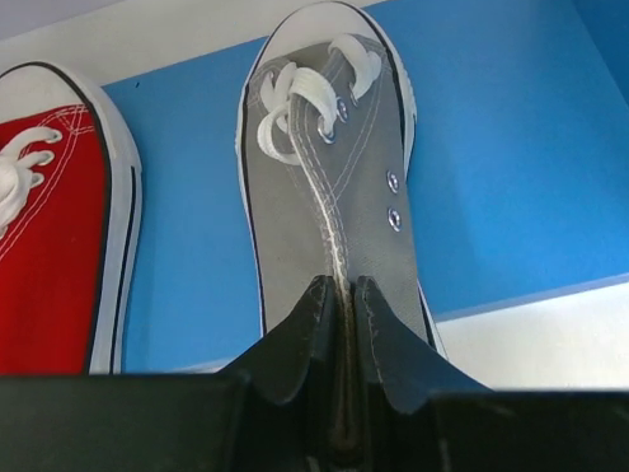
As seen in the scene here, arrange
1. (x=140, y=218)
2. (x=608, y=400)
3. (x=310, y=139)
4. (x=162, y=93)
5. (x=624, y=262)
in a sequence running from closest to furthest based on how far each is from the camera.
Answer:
1. (x=608, y=400)
2. (x=310, y=139)
3. (x=624, y=262)
4. (x=140, y=218)
5. (x=162, y=93)

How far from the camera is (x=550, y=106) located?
240mm

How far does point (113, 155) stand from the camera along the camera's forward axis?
0.269 m

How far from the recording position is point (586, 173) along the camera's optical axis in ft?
0.725

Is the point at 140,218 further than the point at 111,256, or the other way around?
the point at 140,218

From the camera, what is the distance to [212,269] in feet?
0.833

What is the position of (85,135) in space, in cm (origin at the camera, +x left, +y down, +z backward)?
(12.0, -5.3, -26.6)

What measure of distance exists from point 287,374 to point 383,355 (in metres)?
0.018

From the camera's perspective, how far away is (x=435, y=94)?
0.860 feet

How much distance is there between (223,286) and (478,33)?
19.6cm

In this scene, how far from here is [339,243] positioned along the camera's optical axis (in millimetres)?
141

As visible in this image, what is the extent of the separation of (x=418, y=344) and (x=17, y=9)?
438 millimetres

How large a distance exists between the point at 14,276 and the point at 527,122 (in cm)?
24.3

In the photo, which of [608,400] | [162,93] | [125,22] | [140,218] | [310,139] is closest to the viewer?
[608,400]

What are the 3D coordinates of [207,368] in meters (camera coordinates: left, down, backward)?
(0.049, 0.061, -0.233)

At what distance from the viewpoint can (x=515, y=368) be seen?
20.7 centimetres

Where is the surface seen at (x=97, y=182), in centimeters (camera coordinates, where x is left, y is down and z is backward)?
(10.9, -2.7, -25.5)

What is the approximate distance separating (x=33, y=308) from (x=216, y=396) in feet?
0.678

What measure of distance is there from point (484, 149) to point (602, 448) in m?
0.228

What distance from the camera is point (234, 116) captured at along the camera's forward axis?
0.293m

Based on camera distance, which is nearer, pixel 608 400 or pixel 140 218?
pixel 608 400

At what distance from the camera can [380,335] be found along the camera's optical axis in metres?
0.096

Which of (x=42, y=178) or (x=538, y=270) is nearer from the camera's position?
(x=538, y=270)
